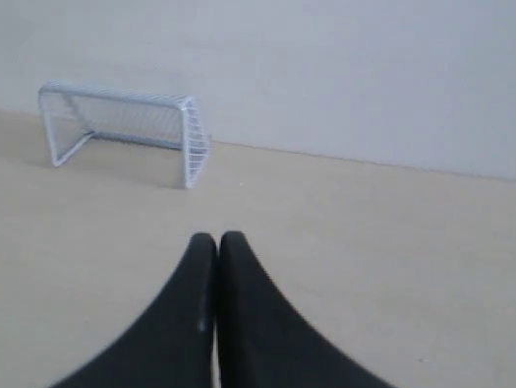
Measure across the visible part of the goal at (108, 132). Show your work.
Real size ≈ 23.1 cm
Edges: (45, 126), (210, 144)
Size in the image = √((210 − 45)² + (144 − 126)²) = 166 px
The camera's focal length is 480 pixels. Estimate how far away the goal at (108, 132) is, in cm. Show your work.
Depth = focal length × real size / size in the image = 480 × 23.1 / 166 = 66.8 cm
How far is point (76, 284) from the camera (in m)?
0.503
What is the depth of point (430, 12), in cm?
54.2
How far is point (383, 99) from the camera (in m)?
0.615
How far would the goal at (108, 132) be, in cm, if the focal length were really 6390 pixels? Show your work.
Depth = focal length × real size / size in the image = 6390 × 23.1 / 166 = 889.2 cm
